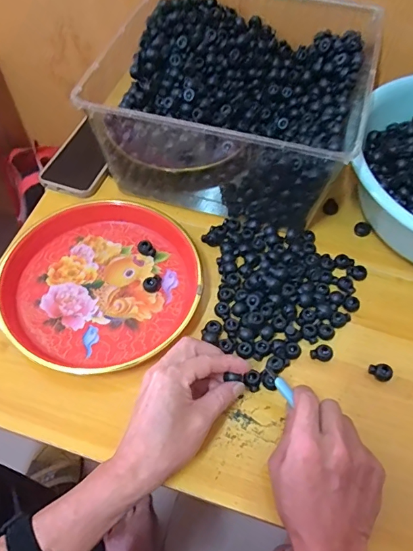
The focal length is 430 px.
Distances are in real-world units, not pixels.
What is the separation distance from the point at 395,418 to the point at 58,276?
1.266ft

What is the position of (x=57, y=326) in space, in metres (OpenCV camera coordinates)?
(-0.162, 0.055, 0.461)

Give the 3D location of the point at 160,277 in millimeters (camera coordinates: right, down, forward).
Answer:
(-53, 3, 497)

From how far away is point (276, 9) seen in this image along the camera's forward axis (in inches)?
22.73

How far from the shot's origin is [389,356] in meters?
0.453

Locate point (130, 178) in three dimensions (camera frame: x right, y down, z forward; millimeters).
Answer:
(-94, -118, 536)

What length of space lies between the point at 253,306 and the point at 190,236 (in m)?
0.123

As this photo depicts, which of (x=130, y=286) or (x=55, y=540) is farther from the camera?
(x=130, y=286)

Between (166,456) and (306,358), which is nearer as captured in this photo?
(166,456)

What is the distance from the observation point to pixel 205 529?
0.774 meters

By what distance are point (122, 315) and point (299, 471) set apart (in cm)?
24.1

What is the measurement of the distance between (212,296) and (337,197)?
0.224 meters

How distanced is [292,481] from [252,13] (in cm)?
55.6

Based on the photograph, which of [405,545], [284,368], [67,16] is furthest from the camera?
[67,16]

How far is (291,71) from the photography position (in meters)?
0.578

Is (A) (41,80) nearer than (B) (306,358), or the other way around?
(B) (306,358)

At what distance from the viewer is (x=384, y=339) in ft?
1.523

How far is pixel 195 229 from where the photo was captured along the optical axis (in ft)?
1.748

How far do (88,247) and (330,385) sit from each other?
315 millimetres

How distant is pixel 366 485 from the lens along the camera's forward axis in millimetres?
342

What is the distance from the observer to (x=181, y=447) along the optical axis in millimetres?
348

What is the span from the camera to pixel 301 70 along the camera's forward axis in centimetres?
57.6

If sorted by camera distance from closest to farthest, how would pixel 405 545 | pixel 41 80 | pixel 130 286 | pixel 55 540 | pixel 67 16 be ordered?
pixel 55 540 < pixel 405 545 < pixel 130 286 < pixel 67 16 < pixel 41 80
